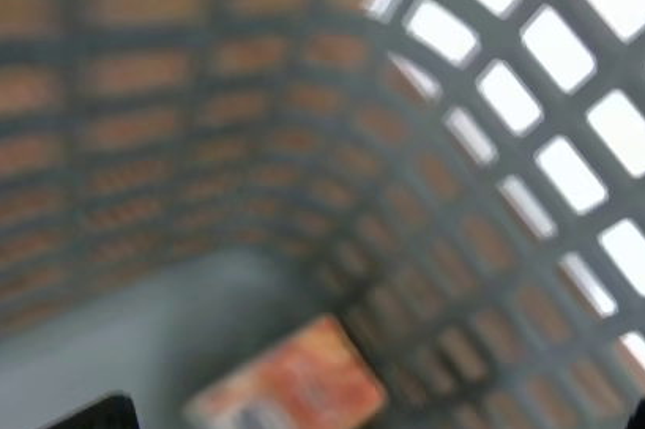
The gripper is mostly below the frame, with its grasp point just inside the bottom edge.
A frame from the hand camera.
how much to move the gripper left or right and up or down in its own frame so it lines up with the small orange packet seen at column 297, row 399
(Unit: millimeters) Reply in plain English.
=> Aligning the claw with the small orange packet seen at column 297, row 399 in the end effector's frame takes 37 mm left and 92 mm down.
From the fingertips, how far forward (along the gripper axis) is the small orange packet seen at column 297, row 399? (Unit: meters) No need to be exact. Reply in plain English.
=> The fingertips would come level with the small orange packet seen at column 297, row 399 after a forward move of 0.10 m.
